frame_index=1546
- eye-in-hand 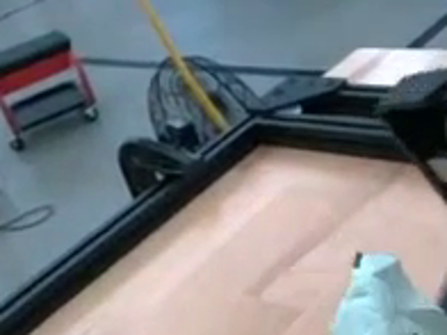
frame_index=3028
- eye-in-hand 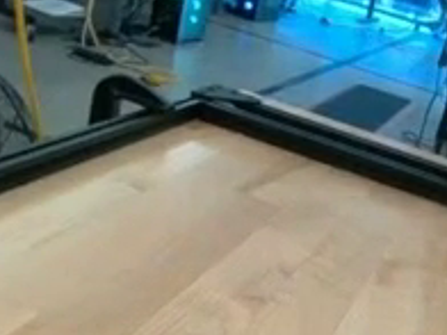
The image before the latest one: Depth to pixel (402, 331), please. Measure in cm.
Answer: 10.8 cm
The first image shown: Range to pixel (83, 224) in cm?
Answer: 248.0 cm
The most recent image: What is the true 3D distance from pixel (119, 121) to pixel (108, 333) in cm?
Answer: 32.5 cm
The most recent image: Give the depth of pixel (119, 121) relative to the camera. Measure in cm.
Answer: 69.6 cm
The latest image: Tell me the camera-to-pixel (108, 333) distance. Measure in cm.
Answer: 39.9 cm
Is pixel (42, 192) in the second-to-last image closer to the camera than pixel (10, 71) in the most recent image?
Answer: Yep
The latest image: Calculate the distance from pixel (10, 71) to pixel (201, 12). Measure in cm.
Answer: 155.4 cm
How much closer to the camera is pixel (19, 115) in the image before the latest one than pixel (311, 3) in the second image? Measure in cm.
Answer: 162.5 cm
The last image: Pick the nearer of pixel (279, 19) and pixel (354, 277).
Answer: Pixel (354, 277)
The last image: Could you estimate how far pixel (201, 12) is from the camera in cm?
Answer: 492.3 cm
